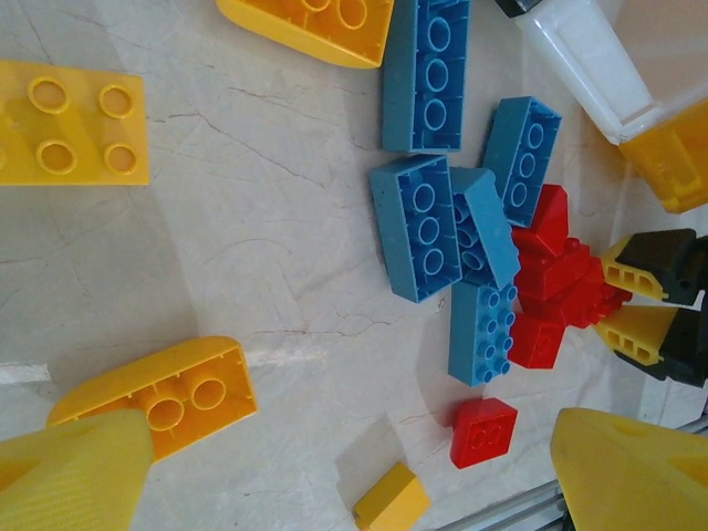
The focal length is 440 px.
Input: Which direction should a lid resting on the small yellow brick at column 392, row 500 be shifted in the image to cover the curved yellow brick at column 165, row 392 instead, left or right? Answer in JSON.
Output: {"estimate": "left"}
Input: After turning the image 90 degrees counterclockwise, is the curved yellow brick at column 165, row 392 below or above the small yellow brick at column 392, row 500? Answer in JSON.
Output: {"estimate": "below"}
